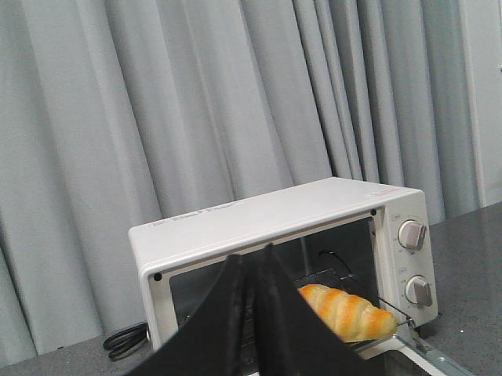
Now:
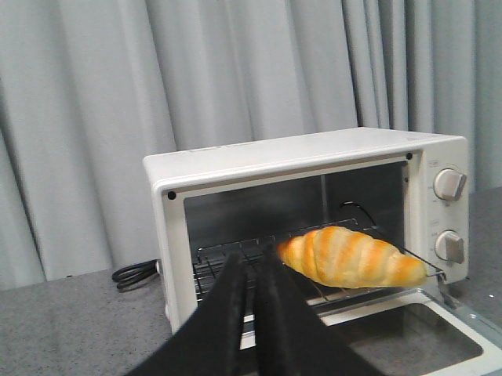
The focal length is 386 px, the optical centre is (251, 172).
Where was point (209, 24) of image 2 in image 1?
[181, 92]
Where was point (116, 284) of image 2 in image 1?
[108, 353]
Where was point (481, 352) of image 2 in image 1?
out of view
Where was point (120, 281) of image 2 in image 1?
[112, 349]
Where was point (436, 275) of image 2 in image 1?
[406, 322]
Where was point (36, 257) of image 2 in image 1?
[27, 331]
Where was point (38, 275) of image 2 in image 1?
[29, 350]
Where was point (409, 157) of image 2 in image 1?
[373, 213]
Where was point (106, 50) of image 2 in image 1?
[85, 124]
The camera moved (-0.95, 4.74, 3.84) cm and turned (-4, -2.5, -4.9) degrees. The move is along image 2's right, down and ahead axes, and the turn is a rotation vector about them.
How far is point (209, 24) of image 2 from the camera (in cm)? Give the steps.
Same point in image 1: (181, 92)
Lens distortion: small
Corrected for the turn = (181, 92) rotated by (4, 2.5, 4.9) degrees = (205, 59)
Disparity in y = 59 - 24 = 35 px
Pixels from centre = 59 - 172 = -113 px
Depth = (focal length * move down - pixels from centre * move ahead) / disparity = (386 * 4.74 - (-113) * 3.84) / 35 = (1829.64 - (-433.92)) / 35 = 2263.56 / 35 = 64.7 cm
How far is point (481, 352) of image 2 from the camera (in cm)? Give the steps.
Same point in image 1: out of view, so can't triangulate
Depth by eye ~ 34.5 cm
